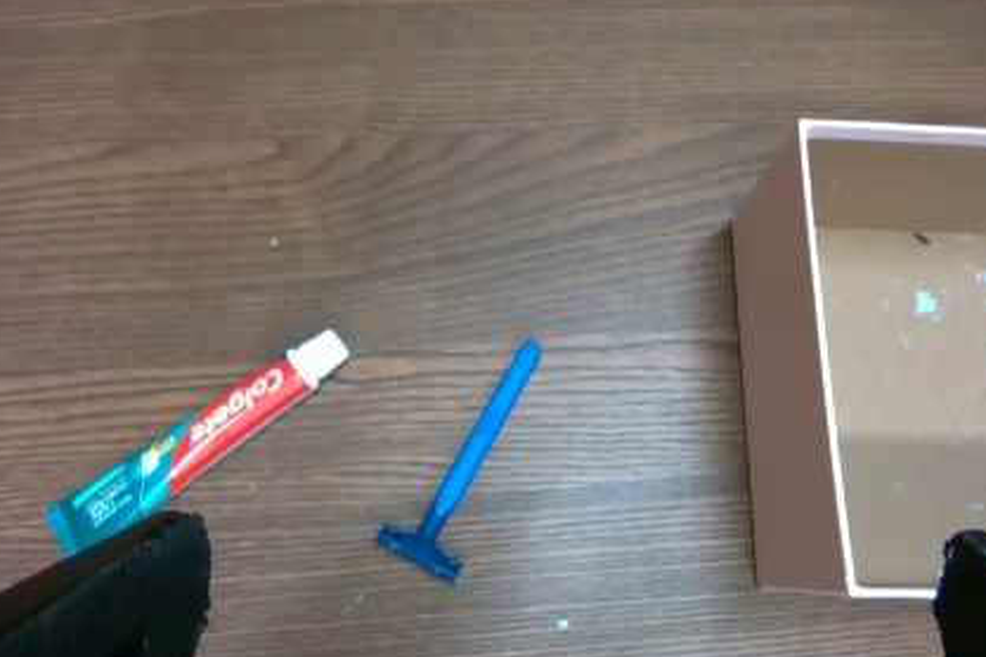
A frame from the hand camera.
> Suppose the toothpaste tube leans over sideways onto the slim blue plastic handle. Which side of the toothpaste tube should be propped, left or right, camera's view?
right
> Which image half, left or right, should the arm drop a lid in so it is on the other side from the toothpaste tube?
right
